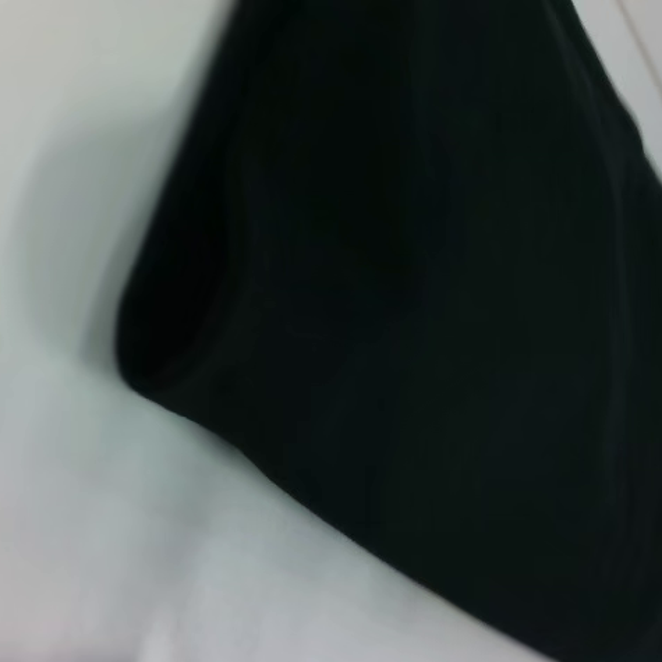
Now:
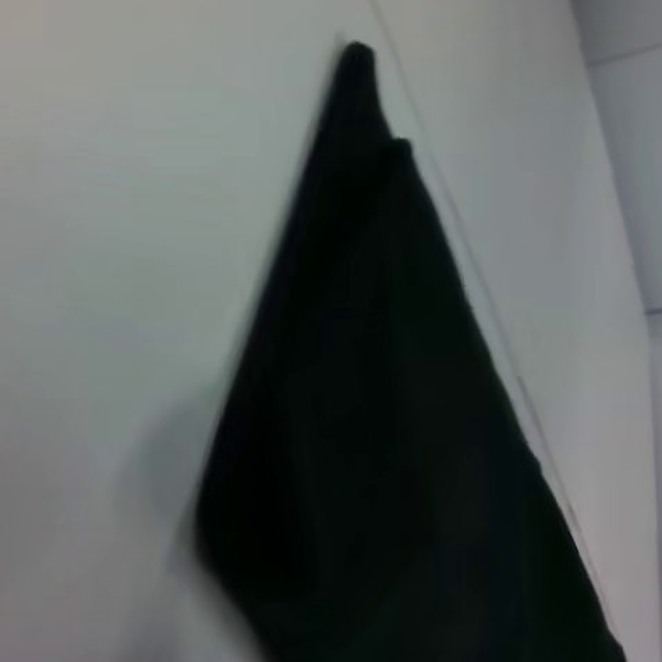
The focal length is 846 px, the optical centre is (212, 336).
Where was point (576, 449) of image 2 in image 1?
out of view
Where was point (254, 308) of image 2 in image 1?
[216, 71]
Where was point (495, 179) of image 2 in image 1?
out of view
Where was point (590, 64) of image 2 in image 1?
out of view
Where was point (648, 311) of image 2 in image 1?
out of view
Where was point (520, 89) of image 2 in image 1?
out of view
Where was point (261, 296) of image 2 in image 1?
[227, 54]
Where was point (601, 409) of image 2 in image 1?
out of view
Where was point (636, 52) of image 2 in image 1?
out of view
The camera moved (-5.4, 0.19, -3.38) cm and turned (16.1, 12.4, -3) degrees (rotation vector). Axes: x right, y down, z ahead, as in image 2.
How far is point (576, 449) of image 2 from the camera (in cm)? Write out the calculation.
Same point in image 1: out of view, so can't triangulate
Depth ≈ 60.7 cm
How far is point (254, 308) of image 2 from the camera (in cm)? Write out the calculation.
Same point in image 1: (216, 71)
Lens distortion: small
Without the rotation = (216, 71) rotated by (-16.1, -12.4, 3) degrees = (41, 311)
Parallax in x = 41 − 254 = -213 px
Pixels from centre = 41 − 212 = -171 px
Depth = (focal length × move right − pixels from centre × move ahead) / parallax = (846 × (-5.4) − (-171) × (-3.38)) / (-213) = (-4568.4 − 577.98) / (-213) = -5146.38 / (-213) = 24.2 cm
